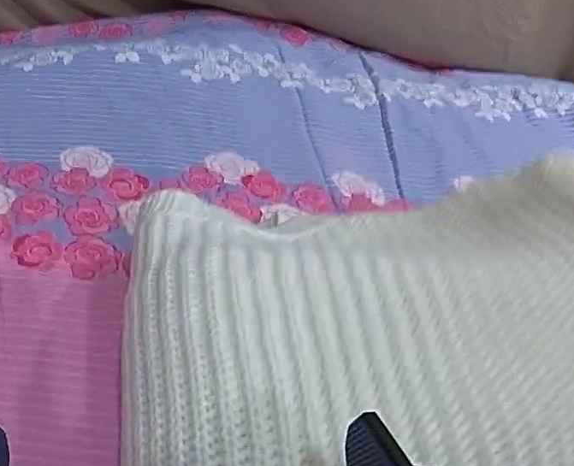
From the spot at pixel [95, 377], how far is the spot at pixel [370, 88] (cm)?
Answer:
39.1 centimeters
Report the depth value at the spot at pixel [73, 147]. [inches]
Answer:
14.6 inches
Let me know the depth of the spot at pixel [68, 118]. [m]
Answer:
0.387 meters
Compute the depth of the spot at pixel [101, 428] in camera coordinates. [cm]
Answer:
22.1 centimeters
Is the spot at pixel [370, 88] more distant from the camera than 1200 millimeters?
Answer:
no
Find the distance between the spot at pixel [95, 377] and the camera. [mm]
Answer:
241 millimeters
